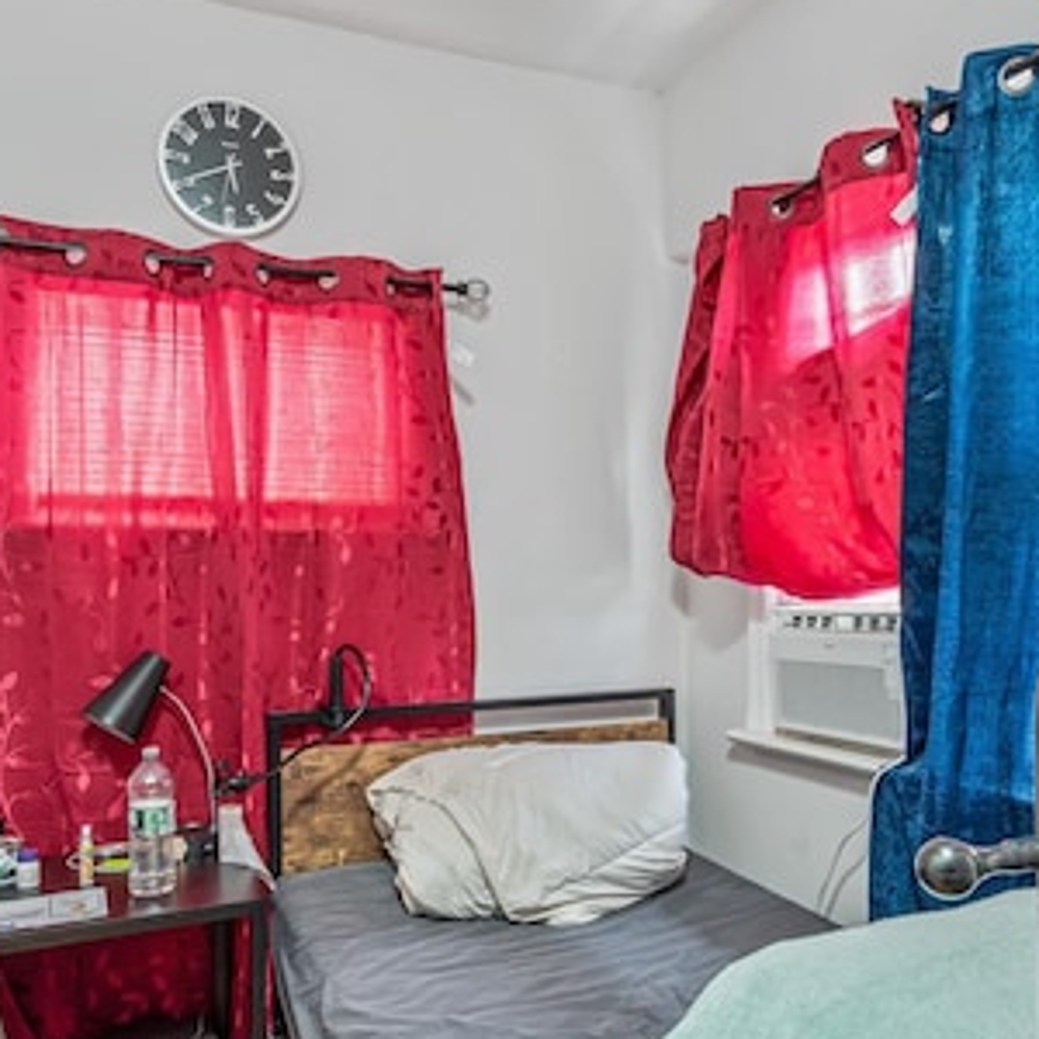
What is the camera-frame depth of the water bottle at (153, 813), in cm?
200.0
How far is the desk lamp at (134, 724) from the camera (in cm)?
209.7
